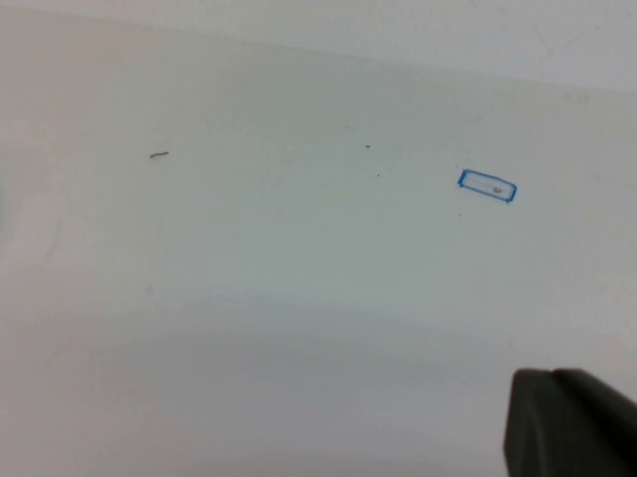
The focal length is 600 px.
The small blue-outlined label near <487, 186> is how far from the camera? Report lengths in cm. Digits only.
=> 42.3
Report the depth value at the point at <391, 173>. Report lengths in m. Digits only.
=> 0.419
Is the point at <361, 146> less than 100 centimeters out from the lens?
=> Yes
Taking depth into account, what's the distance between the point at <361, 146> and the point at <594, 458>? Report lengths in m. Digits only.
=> 0.371
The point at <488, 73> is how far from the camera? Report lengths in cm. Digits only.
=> 54.3
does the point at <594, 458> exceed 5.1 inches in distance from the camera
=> No
